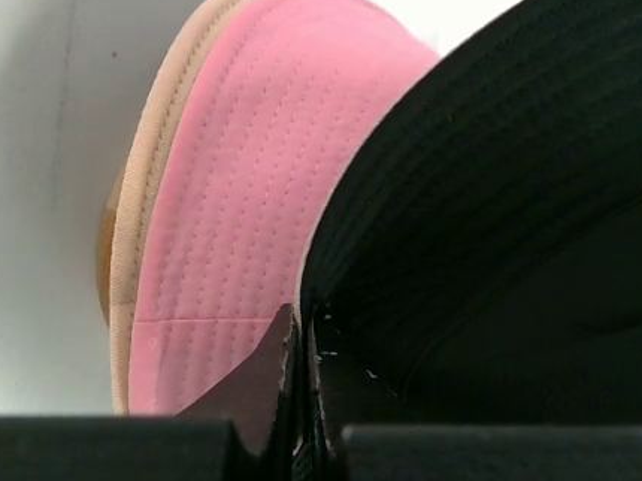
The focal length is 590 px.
> Say the depth of the surface at (220, 190). Use cm.
16.6 cm
> Ranking the surface at (205, 150) and the surface at (553, 354) by distance from the camera, which comes out farther?
the surface at (205, 150)
> Which object lies further away from the lens, the surface at (9, 251) or the surface at (511, 312)?
the surface at (9, 251)
> So how far away from us is the surface at (414, 302) in this picture (cm)?
14.5 cm
> Estimate the camera's range to the surface at (344, 326). Use cm.
14.4 cm
> What distance separates the surface at (220, 190) from the surface at (344, 326) (cm)?
5.4 cm
